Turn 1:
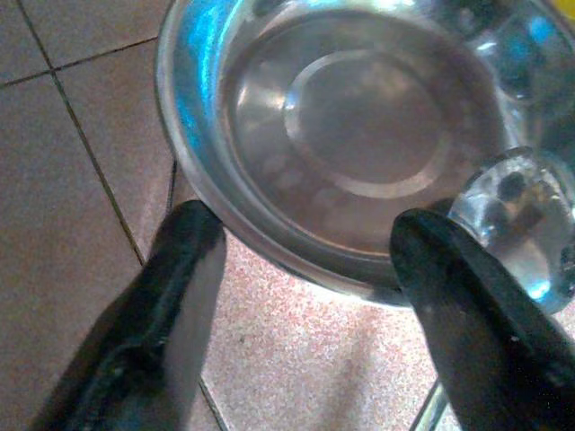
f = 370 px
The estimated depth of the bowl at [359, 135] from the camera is 15 cm.
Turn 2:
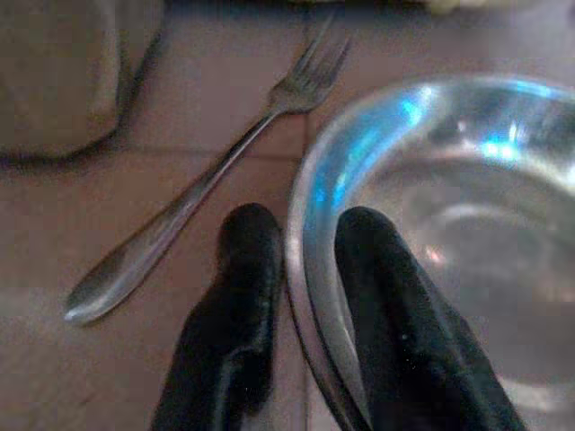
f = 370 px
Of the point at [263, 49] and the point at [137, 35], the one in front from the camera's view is the point at [137, 35].
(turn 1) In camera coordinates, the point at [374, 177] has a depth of 14 cm.
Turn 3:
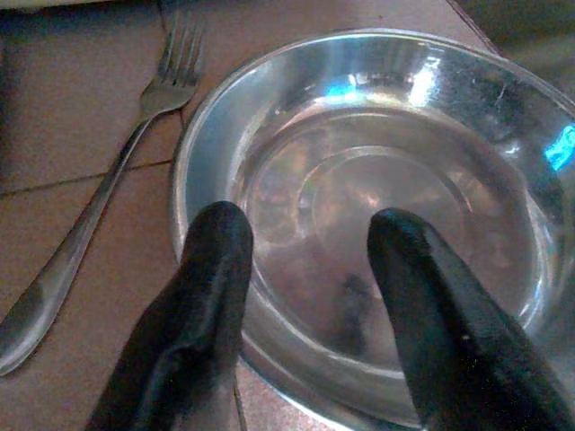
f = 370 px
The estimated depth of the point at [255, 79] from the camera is 16 cm.
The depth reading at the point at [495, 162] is 17 cm.
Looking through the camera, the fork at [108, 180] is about 15 cm away.
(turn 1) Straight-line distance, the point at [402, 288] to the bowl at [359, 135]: 7 cm.
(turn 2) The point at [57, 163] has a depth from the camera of 14 cm.
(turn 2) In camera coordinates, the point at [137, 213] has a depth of 13 cm.
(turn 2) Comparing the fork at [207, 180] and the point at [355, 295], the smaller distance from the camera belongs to the point at [355, 295].
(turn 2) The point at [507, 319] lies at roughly 13 cm from the camera.
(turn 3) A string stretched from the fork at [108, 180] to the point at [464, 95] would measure 17 cm.
